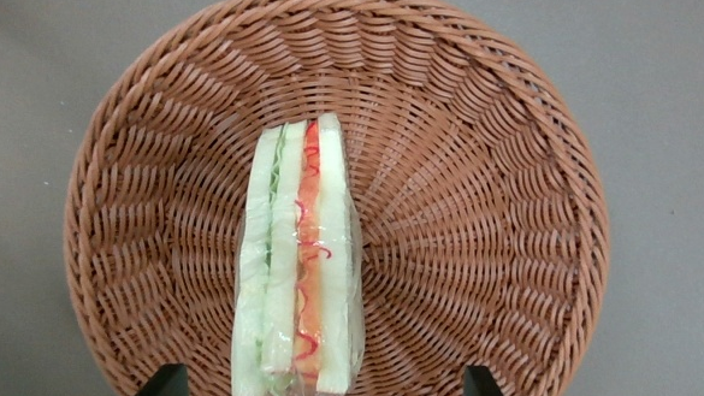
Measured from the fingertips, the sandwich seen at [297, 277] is 5.2 centimetres away.
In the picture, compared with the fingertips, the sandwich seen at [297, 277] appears higher.
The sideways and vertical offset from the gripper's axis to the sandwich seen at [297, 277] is 1.7 centimetres left and 2.2 centimetres up.
